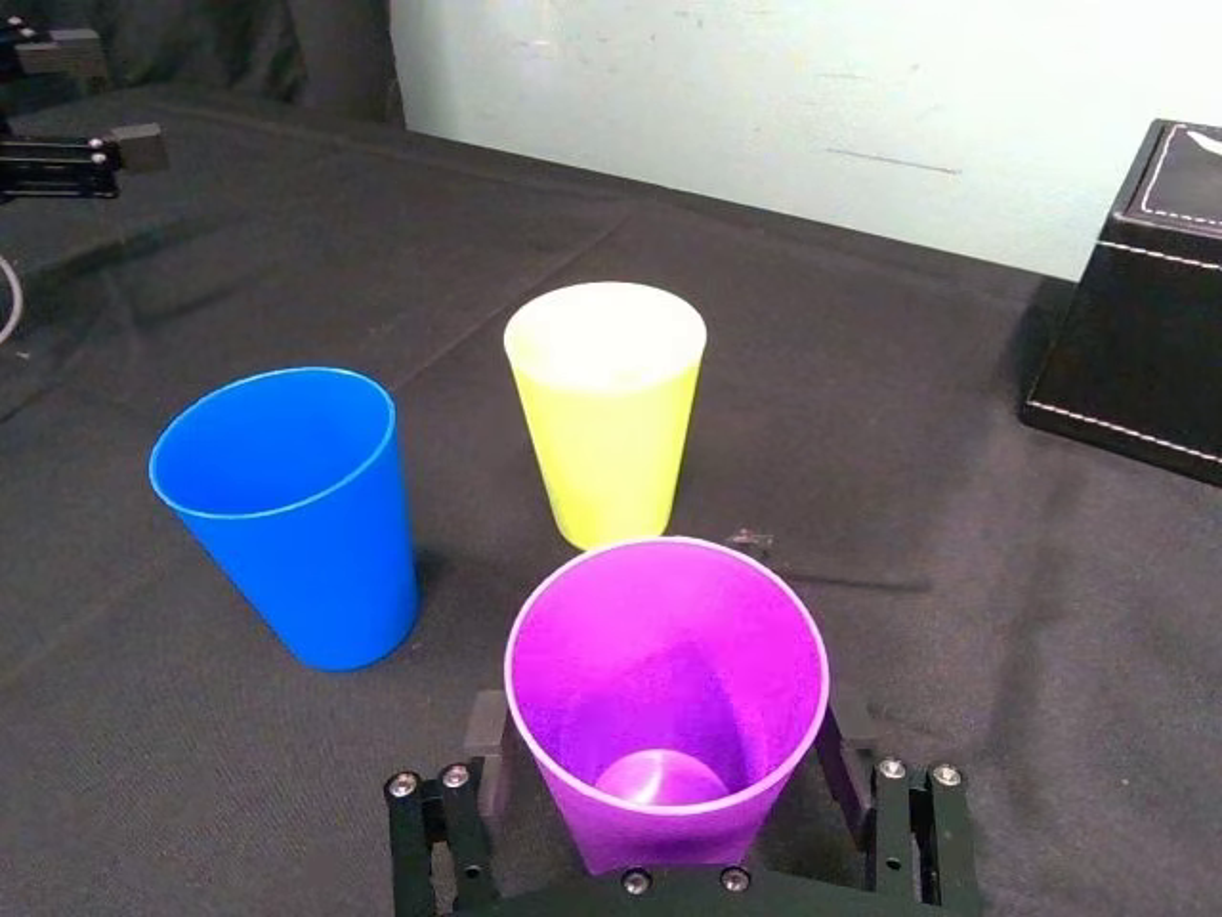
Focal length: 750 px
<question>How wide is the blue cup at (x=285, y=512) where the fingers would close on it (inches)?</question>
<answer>About 2 inches.</answer>
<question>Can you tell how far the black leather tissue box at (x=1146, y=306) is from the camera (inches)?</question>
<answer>It's 11 inches away.</answer>
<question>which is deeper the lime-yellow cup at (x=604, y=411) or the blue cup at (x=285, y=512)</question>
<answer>The lime-yellow cup is deeper.</answer>
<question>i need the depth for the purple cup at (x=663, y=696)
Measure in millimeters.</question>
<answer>About 190 millimeters.</answer>
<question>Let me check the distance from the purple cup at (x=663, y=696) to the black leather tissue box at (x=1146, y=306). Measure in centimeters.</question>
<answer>approx 23 centimeters</answer>
